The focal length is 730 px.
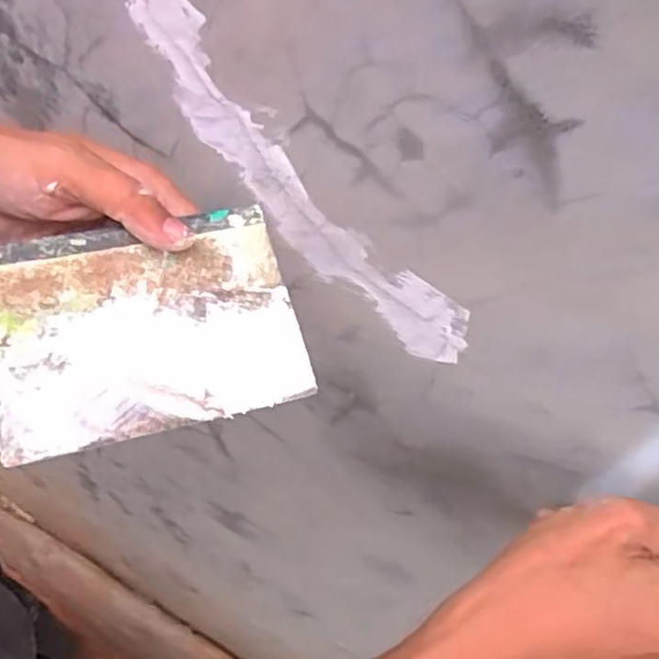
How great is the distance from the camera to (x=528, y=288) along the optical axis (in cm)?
29.1

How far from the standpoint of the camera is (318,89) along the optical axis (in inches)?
10.84

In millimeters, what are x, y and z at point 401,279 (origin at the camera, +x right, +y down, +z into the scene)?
(32, -22, 327)

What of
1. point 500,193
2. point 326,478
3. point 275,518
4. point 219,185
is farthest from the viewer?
point 275,518

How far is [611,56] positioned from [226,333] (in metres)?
0.17

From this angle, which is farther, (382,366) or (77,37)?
(382,366)

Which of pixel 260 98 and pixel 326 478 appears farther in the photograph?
pixel 326 478

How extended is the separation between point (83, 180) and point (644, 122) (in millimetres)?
203

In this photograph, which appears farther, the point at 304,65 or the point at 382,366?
the point at 382,366

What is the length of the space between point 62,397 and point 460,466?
0.759 feet

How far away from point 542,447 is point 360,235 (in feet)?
0.46

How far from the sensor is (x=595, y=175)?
242 millimetres

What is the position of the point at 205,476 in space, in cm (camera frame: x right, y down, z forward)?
(-10.9, 12.9, 64.8)

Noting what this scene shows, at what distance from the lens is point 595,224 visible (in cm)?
25.5

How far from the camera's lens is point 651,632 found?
0.26m

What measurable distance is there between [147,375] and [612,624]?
0.19 meters

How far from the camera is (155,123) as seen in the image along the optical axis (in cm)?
33.9

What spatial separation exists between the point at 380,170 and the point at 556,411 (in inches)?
5.49

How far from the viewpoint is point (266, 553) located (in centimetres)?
71.0

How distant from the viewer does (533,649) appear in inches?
10.25

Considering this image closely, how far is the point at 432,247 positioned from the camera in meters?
0.30

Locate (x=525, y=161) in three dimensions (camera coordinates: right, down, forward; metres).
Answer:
(0.067, -0.058, 0.252)

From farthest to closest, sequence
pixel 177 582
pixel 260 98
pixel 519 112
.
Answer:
pixel 177 582 > pixel 260 98 > pixel 519 112
